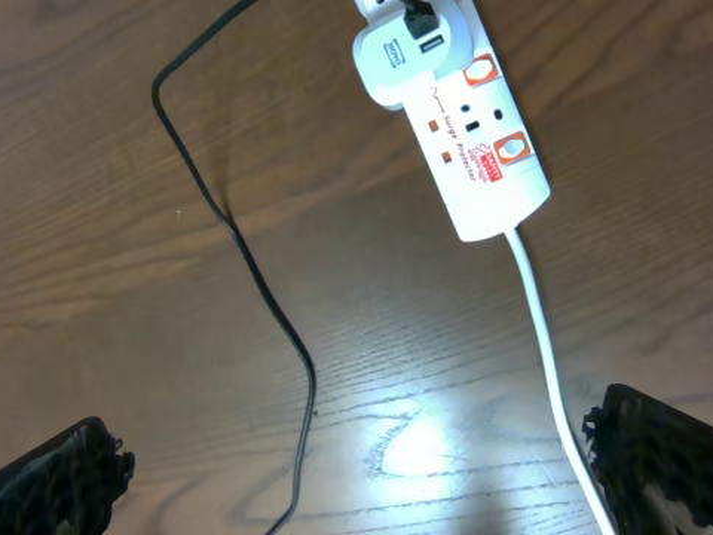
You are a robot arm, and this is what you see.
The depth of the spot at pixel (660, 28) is 30.4 cm.
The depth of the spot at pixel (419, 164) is 34.6 cm.
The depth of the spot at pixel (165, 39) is 37.0 cm.
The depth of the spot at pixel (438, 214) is 34.9 cm.
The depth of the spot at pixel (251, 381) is 40.3 cm.
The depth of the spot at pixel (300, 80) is 35.4 cm.
